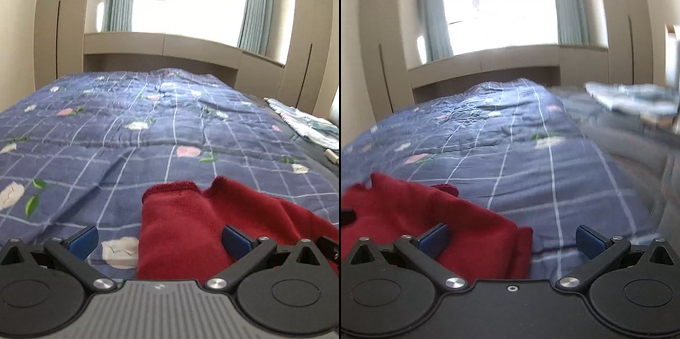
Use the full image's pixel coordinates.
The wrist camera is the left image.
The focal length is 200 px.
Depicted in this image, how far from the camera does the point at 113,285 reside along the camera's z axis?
0.184 ft

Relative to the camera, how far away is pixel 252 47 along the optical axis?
1.72m

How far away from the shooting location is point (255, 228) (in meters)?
0.17

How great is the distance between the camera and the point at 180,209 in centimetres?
16.4

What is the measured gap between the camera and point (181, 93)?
2.294 ft

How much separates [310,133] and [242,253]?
0.85 meters

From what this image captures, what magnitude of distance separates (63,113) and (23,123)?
0.12 meters

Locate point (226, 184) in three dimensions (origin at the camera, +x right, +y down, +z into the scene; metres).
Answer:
(0.060, 0.015, 0.196)

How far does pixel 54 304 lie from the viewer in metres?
0.04

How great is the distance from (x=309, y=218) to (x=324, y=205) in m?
0.15

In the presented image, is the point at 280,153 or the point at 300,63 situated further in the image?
the point at 300,63

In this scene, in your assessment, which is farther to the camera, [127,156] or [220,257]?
[127,156]

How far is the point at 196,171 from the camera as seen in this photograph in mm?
285

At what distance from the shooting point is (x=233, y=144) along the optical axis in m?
0.39

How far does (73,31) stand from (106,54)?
43.9cm

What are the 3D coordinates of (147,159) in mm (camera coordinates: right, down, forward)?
(-36, -16, 308)
